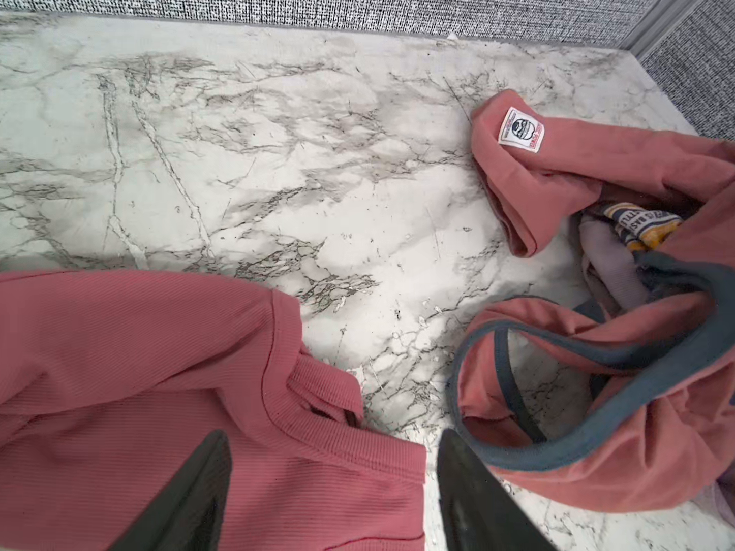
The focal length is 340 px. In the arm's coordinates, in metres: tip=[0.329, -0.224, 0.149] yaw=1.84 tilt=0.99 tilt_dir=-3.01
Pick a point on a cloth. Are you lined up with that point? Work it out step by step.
Cloth: pixel (26, 395)
Going straight down, the gripper lands at: (284, 454)
Error right in the picture ≈ -0.140 m
Error up in the picture ≈ 0.028 m
Picture right, in the arm's axes = (cos(yaw), sin(yaw)) = (cos(1.84), sin(1.84)) = (-0.266, 0.964)
Picture up, in the arm's axes = (-sin(yaw), cos(yaw)) = (-0.964, -0.266)
Move = error right * picture right + error up * picture up = -0.140 * (-0.266, 0.964) + 0.028 * (-0.964, -0.266) = (0.010, -0.142) m
New position = tip + move = (0.329, -0.224) + (0.010, -0.142) = (0.339, -0.366) m
Length of the move = sqrt(0.010^2 + (-0.142)^2) = 0.142 m
Lined up (within 0.02 m)? 0.142 >= 0.02, so no
